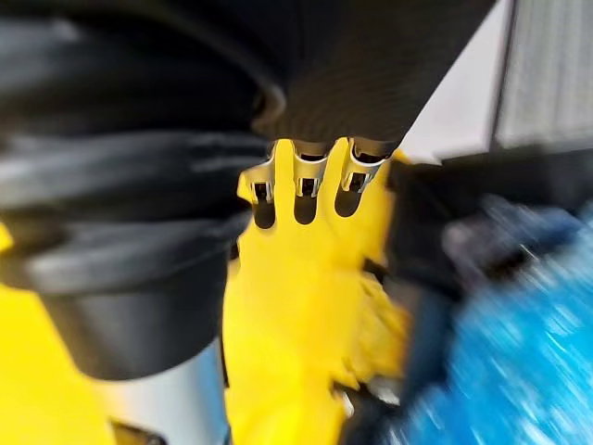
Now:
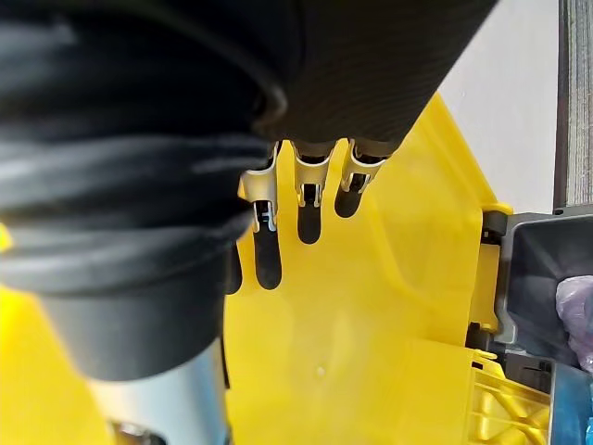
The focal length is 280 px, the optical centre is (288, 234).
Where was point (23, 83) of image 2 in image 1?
on the gripper
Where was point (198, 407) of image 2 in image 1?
on the gripper
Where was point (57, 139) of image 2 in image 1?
on the gripper
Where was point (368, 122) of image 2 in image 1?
on the gripper
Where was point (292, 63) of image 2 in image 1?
on the gripper
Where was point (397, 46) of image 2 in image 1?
on the gripper
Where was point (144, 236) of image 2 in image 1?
on the gripper
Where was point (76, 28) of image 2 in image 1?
on the gripper
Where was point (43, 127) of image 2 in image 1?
on the gripper
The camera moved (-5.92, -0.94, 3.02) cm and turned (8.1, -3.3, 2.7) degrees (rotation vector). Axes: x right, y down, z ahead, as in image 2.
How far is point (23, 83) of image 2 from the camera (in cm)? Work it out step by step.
Same point in image 1: it moves with the camera, so can't triangulate
Estimated depth: about 3.8 cm
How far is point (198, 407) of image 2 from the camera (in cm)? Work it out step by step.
Same point in image 1: it moves with the camera, so can't triangulate
Estimated depth: about 7.1 cm
